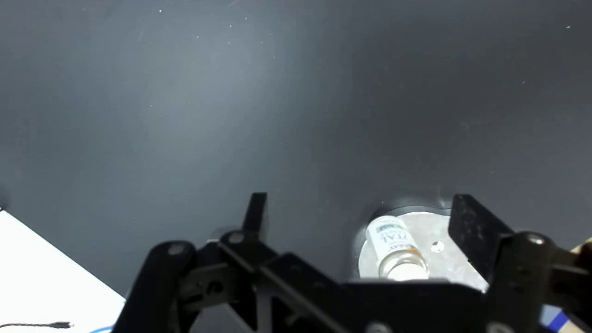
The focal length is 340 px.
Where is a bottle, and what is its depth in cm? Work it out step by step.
Pixel: (401, 264)
Edge pixels: (376, 256), (415, 243)
Apparent size = sqrt((415 - 376)**2 + (256 - 243)**2) = 41 px
True size ~ 4.2 cm
Distance = focal length * true size / apparent size = 340 * 4.2 / 41 = 34.8 cm
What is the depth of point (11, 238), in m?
0.466
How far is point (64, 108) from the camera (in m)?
0.397
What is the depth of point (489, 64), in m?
0.374
